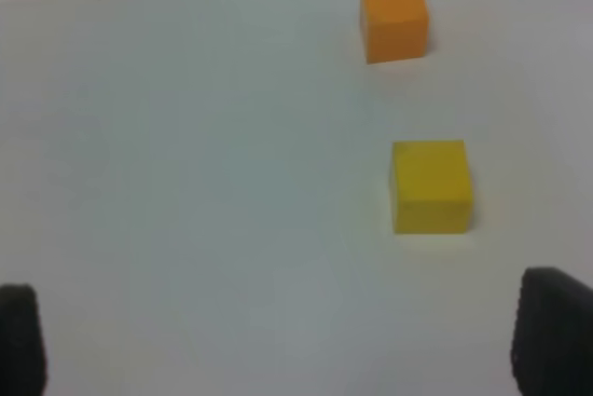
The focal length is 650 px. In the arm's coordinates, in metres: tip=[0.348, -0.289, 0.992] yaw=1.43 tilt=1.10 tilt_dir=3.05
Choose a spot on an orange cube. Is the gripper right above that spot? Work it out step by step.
Orange cube: pixel (395, 19)
Going straight down, the gripper lands: below the picture
Gap right in the picture ≈ 0.084 m
Gap up in the picture ≈ 0.275 m
Picture right, in the arm's axes = (cos(yaw), sin(yaw)) = (cos(1.43), sin(1.43)) = (0.140, 0.990)
Picture up, in the arm's axes = (-sin(yaw), cos(yaw)) = (-0.990, 0.140)
Move = gap right × picture right + gap up × picture up = 0.084 × (0.140, 0.990) + 0.275 × (-0.990, 0.140) = (-0.260, 0.122) m
New position = tip + move = (0.348, -0.289) + (-0.260, 0.122) = (0.088, -0.167) m
Length of the move = √((-0.260)² + 0.122²) = 0.287 m
Lined up (within 0.02 m)? 0.287 ≥ 0.02, so no
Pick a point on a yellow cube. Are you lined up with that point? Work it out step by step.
Yellow cube: pixel (431, 187)
Going straight down, the gripper lands: below the picture
Gap right in the picture ≈ 0.084 m
Gap up in the picture ≈ 0.147 m
Picture right, in the arm's axes = (cos(yaw), sin(yaw)) = (cos(1.43), sin(1.43)) = (0.140, 0.990)
Picture up, in the arm's axes = (-sin(yaw), cos(yaw)) = (-0.990, 0.140)
Move = gap right × picture right + gap up × picture up = 0.084 × (0.140, 0.990) + 0.147 × (-0.990, 0.140) = (-0.134, 0.104) m
New position = tip + move = (0.348, -0.289) + (-0.134, 0.104) = (0.214, -0.185) m
Length of the move = √((-0.134)² + 0.104²) = 0.170 m
Lined up (within 0.02 m)? 0.170 ≥ 0.02, so no
